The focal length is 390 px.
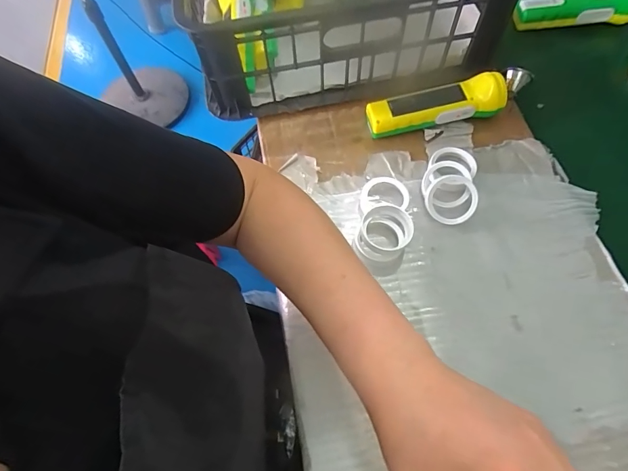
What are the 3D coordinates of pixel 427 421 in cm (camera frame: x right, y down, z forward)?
(5.8, 9.5, 19.7)

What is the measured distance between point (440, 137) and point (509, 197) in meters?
0.110

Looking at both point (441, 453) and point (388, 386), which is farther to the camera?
point (388, 386)

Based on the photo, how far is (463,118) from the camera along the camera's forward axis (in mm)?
475

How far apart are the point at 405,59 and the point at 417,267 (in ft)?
0.900

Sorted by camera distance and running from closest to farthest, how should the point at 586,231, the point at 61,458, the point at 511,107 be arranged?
the point at 61,458
the point at 586,231
the point at 511,107

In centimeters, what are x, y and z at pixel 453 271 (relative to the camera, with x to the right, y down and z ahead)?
(14.6, 3.7, 40.3)

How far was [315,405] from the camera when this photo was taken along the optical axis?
1.154 ft

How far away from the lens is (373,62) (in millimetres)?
469

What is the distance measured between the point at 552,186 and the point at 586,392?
22.3 centimetres

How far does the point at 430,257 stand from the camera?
0.407 m

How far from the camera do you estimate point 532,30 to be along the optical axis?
58.3 cm

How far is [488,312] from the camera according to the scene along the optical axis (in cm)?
38.6

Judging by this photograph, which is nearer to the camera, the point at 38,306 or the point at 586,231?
the point at 38,306

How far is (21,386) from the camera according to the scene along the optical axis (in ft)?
0.507

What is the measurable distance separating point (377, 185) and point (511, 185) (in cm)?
15.7

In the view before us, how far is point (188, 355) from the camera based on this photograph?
0.648 ft

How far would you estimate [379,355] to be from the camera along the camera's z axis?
225 millimetres

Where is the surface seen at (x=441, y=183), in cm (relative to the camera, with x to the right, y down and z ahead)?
(14.0, -5.8, 42.4)

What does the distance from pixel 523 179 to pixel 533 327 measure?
0.174 meters

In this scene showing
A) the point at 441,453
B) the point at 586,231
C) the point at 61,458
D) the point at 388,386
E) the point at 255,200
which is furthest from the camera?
the point at 586,231

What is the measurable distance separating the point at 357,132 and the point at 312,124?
0.058m

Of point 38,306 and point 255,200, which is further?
point 255,200
